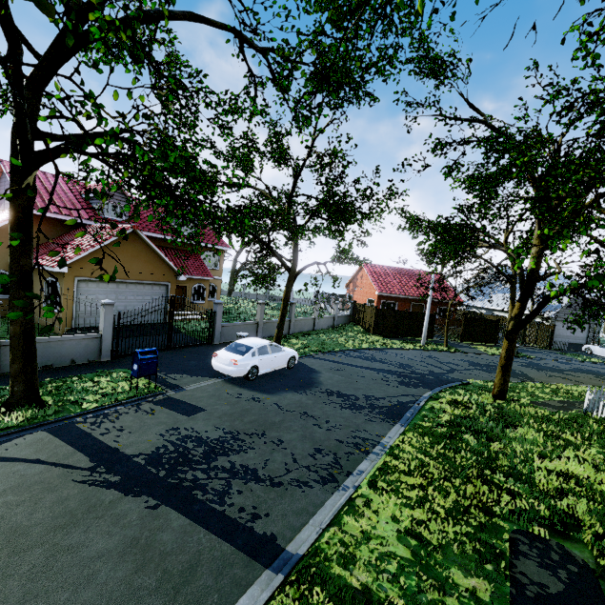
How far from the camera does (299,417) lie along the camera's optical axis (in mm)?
9742

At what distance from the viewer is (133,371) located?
32.8 ft

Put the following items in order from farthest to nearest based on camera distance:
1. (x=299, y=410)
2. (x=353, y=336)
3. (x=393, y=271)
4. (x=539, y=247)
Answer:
(x=393, y=271) → (x=353, y=336) → (x=539, y=247) → (x=299, y=410)

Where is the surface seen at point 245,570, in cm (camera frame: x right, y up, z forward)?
(-86, -402, 456)

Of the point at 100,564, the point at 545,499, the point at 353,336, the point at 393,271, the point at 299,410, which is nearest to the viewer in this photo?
the point at 100,564

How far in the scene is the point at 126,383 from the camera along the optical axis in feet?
35.0

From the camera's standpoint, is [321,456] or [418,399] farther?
[418,399]

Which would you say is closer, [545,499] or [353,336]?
[545,499]

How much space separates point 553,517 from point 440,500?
2415 millimetres

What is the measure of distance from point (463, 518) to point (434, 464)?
1.92 metres

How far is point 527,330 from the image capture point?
109 ft

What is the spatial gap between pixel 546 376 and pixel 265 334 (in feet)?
60.7

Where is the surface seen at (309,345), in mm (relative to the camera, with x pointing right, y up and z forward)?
(435, -2838, 20088)

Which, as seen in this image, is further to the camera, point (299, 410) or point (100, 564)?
point (299, 410)

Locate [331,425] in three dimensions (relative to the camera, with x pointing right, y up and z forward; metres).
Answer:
(0.89, -3.83, 9.48)

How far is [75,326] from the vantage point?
1546 cm

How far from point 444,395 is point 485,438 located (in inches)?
157

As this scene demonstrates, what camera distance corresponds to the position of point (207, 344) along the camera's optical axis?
56.4 feet

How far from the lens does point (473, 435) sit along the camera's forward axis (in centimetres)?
961

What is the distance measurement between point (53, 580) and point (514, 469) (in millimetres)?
9966

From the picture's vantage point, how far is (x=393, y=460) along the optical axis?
7742 millimetres

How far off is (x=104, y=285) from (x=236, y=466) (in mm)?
13852

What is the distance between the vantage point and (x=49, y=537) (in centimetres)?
469
